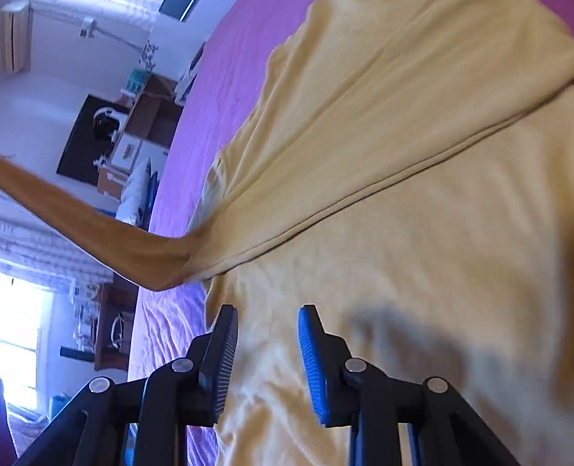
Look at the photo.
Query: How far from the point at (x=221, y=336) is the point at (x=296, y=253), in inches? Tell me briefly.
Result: That's roughly 5.0 inches.
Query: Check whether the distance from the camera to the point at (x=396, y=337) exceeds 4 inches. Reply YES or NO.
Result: YES
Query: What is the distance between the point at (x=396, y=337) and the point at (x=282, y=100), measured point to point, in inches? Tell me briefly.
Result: I'd say 10.7 inches.
